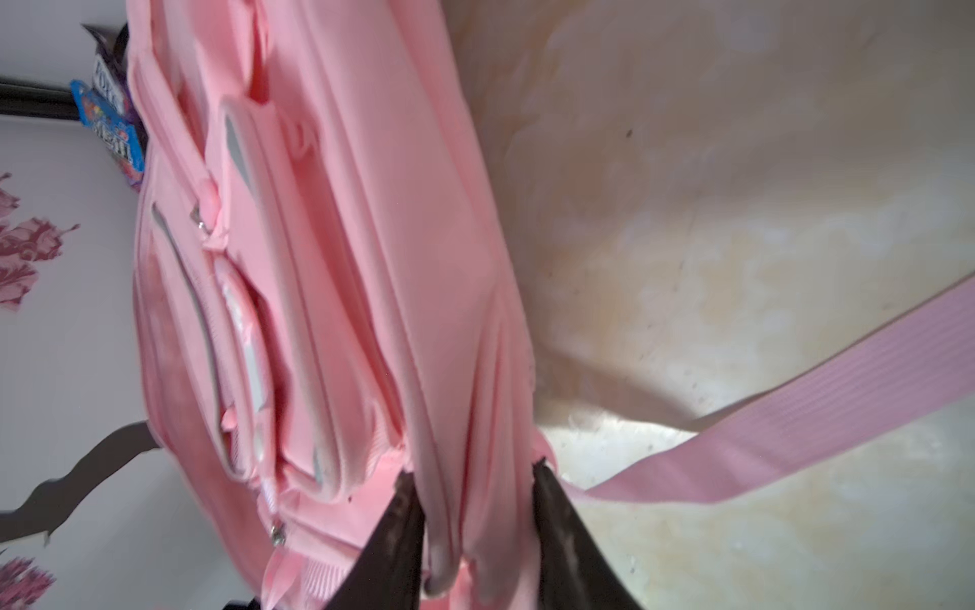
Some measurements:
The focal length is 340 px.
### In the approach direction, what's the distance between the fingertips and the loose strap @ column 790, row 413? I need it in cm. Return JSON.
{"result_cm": 4.2}

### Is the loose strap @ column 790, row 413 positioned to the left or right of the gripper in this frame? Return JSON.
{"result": "right"}

